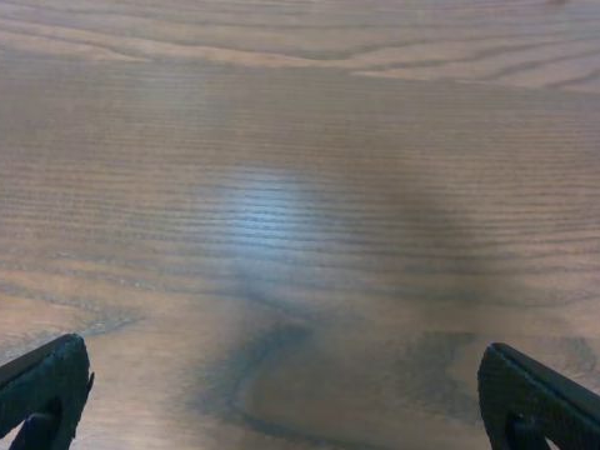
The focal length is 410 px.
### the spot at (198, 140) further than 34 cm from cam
no

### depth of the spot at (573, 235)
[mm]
Its depth is about 234 mm.

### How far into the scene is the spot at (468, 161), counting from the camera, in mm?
That's 255 mm.

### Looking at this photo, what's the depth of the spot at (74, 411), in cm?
The depth is 8.8 cm.

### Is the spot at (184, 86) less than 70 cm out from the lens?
yes

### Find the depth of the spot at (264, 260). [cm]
About 20.8 cm.

